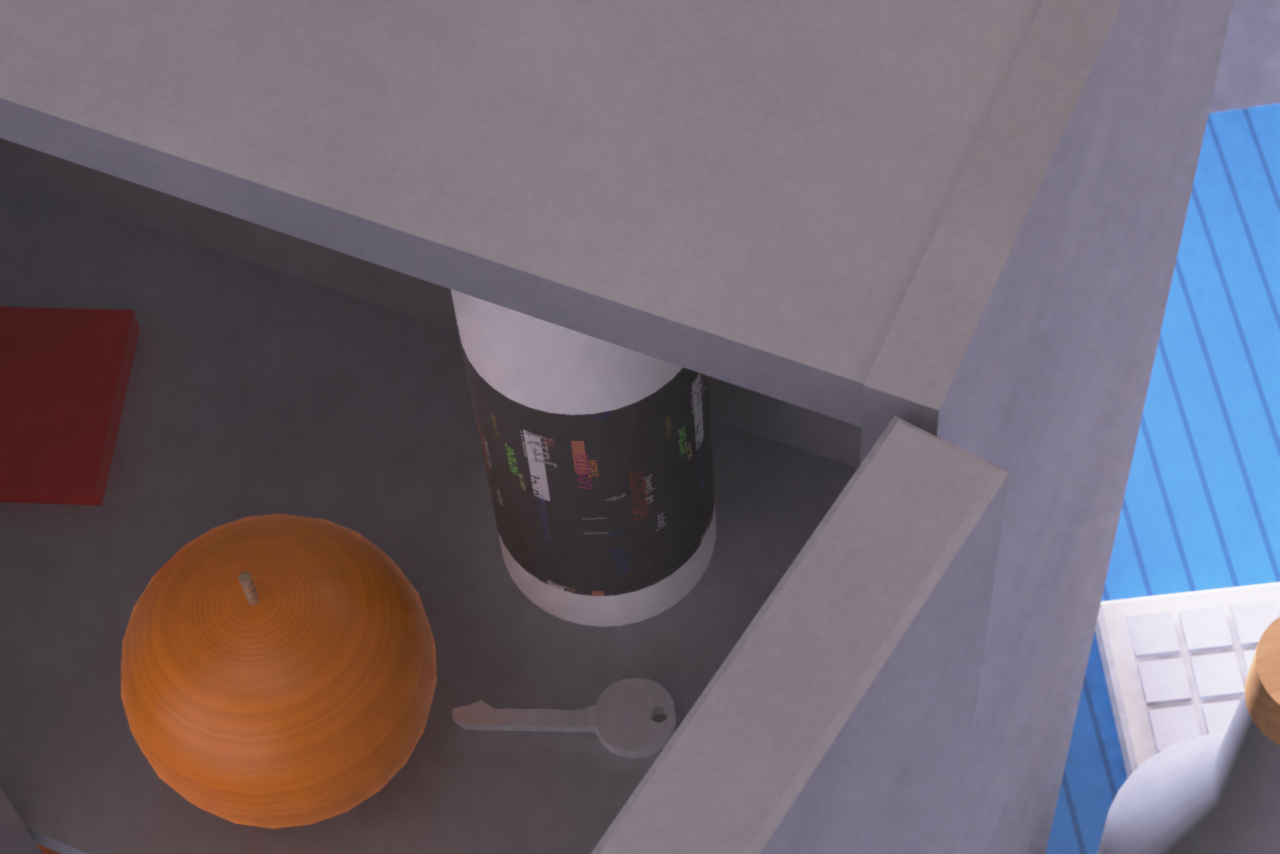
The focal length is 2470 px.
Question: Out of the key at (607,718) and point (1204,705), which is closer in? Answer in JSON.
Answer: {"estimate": "key at (607,718)"}

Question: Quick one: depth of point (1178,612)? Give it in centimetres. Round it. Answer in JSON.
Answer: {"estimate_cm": 90}

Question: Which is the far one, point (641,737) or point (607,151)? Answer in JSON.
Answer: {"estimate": "point (641,737)"}

